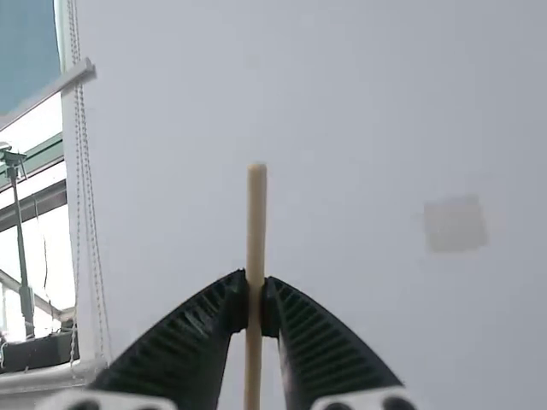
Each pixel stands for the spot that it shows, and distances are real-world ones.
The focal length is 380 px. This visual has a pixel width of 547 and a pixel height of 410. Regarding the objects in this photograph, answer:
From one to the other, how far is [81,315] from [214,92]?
42.9 centimetres

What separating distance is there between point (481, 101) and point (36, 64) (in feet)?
3.072

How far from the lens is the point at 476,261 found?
15.71 inches

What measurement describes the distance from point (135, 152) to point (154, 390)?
59.6 centimetres

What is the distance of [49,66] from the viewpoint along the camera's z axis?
86.7 centimetres

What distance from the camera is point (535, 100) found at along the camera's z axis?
384mm

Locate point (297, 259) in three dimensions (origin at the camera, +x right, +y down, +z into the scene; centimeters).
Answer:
(1.9, 6.8, 48.5)

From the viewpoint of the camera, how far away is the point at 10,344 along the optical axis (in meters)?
0.731

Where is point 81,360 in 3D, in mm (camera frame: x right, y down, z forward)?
(-328, 254, 632)

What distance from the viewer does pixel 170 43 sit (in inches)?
23.85

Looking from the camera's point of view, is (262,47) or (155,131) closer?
(262,47)

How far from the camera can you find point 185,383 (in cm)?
8.1

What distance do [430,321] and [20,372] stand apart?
0.724 metres

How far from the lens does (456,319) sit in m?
0.405

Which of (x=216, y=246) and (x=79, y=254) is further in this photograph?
(x=79, y=254)

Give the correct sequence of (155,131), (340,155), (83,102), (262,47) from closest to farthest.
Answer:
(340,155) < (262,47) < (155,131) < (83,102)

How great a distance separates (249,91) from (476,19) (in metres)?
0.282

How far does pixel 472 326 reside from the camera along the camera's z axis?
15.69 inches

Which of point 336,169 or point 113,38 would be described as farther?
point 113,38

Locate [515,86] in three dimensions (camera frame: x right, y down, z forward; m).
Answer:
(0.238, -0.121, 0.393)

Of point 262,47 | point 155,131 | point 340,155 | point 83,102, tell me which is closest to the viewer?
point 340,155

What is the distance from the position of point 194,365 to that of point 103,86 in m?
0.688

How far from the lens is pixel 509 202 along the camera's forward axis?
38.8 cm
